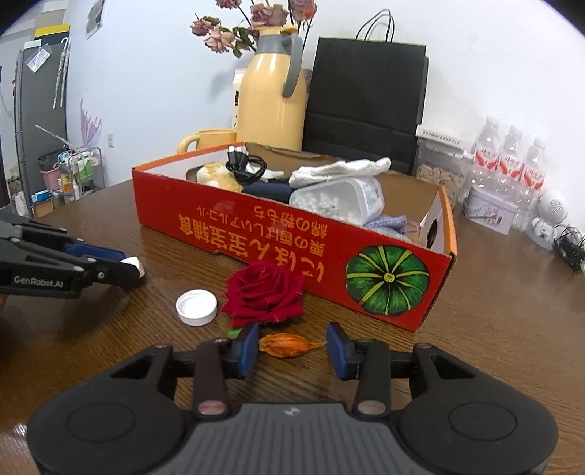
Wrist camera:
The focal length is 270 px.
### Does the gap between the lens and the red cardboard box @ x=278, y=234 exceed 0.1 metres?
Yes

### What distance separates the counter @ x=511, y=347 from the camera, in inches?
Roughly 7.0 inches

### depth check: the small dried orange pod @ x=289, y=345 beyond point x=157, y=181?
No

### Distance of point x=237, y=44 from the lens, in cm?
Roughly 49.0 centimetres

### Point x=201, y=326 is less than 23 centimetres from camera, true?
Yes

